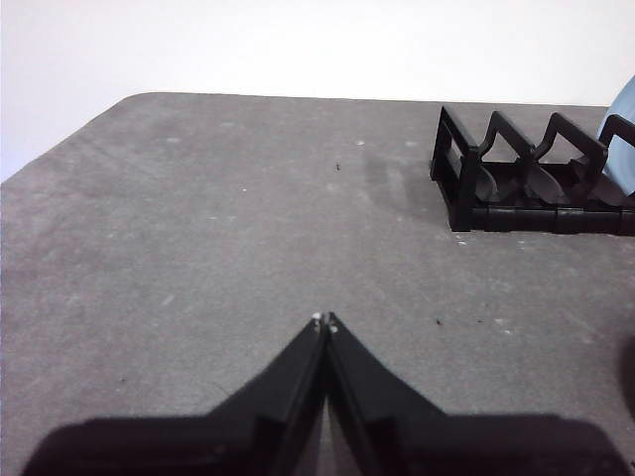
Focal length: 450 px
measured depth of the point at [504, 173]: 18.4 in
measured depth of the point at [236, 366]: 10.5 in
measured depth of the point at [141, 136]: 22.8 in
measured depth of the point at [49, 227]: 15.4 in
